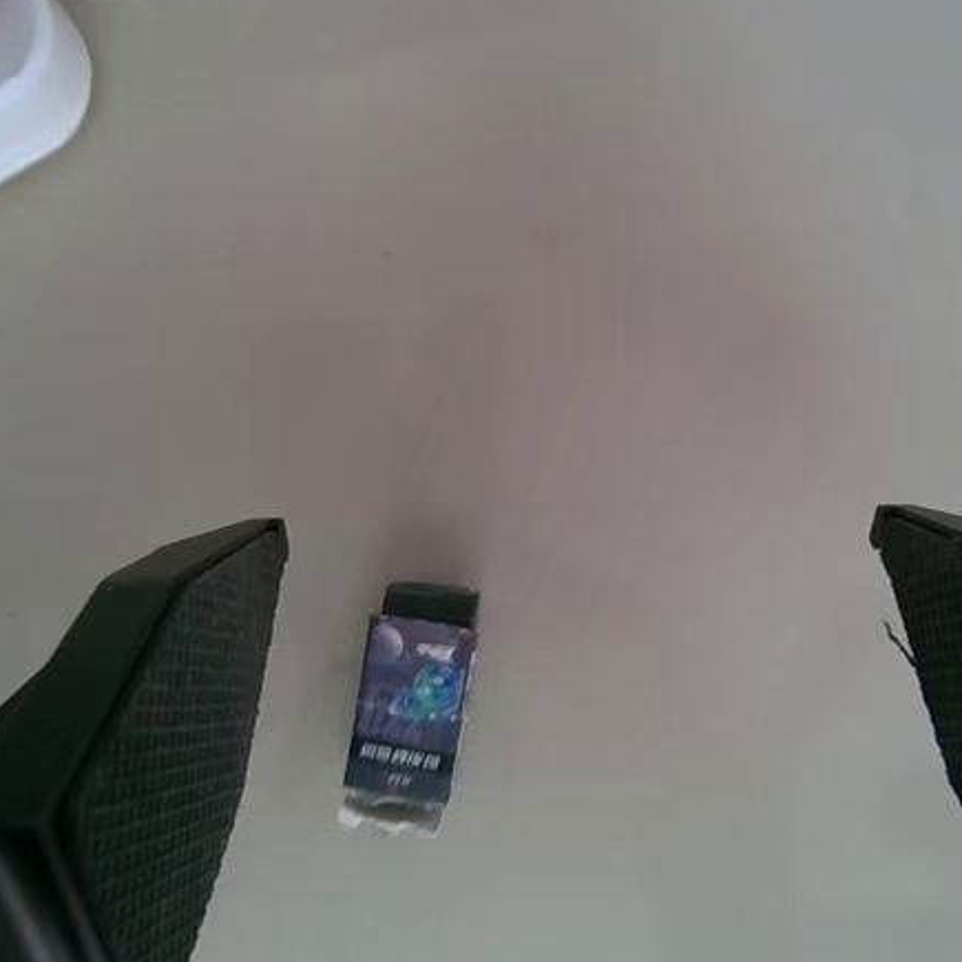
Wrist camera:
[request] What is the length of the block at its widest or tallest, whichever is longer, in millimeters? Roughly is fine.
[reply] That's around 41 mm.
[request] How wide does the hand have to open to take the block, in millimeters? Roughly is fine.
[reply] 18 mm
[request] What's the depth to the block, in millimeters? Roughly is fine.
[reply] Close to 141 mm.
